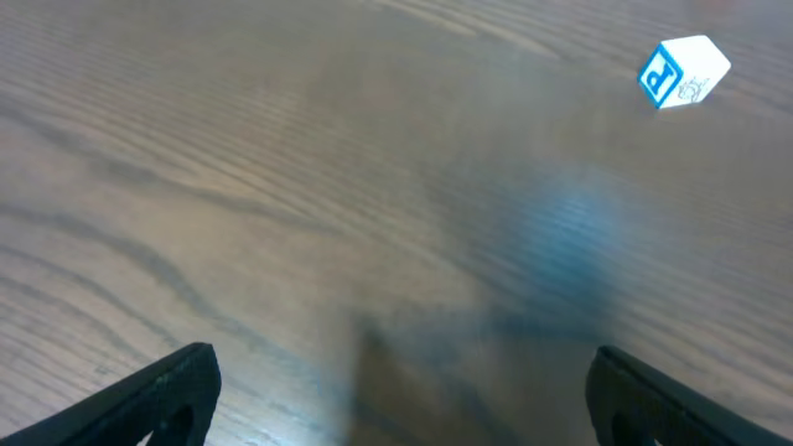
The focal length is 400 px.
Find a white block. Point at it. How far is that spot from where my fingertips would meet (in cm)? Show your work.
Where the fingertips would meet: at (395, 365), depth ≈ 9.5 cm
White block: at (687, 67), depth ≈ 23.0 cm
Forward = object depth − fingertip depth = 23.0 − 9.5 = 13.5 cm
Right of the fingertips ≈ 16.7 cm
Down from the fingertips ≈ -12.4 cm
Distance = √(forward² + right² + down²) = √(13.5² + 16.7² + (-12.4)²) = 24.8 cm
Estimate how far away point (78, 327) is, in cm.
19.0
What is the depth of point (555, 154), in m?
0.238
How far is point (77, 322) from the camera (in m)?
0.191
